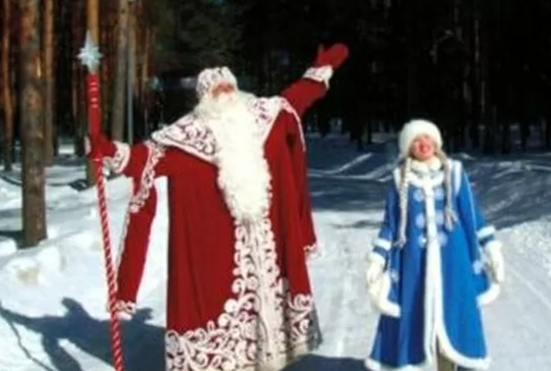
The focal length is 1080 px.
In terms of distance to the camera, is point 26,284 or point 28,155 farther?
point 28,155

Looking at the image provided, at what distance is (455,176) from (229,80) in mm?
1642

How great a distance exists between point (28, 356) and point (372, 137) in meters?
46.4

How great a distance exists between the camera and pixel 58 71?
56.6 metres

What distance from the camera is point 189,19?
76.4 metres

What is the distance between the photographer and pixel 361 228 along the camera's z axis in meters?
16.8

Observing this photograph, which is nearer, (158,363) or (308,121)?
(158,363)

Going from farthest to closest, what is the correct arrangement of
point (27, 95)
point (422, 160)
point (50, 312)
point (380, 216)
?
point (380, 216) > point (27, 95) > point (50, 312) > point (422, 160)

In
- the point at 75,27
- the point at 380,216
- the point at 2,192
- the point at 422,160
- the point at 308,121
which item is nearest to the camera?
the point at 422,160

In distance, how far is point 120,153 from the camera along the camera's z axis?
6779mm

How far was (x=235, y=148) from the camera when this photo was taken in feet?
23.1

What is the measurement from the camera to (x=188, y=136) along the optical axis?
23.2ft

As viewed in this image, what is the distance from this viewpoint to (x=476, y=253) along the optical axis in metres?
6.69

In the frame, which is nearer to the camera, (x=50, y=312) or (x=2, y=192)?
(x=50, y=312)

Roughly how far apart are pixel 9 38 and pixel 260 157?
29003mm

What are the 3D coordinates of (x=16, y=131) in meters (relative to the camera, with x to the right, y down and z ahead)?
(-12.28, -2.56, 51.60)

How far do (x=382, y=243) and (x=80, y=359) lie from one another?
2.80 m

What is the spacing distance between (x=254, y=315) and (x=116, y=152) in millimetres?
1380

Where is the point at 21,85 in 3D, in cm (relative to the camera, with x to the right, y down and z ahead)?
(-315, -124, 1348)

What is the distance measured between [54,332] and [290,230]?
2770 mm

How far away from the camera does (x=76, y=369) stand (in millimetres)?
7903

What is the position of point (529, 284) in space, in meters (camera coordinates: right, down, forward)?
(2.63, 1.02, 11.13)

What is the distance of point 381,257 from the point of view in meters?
6.64
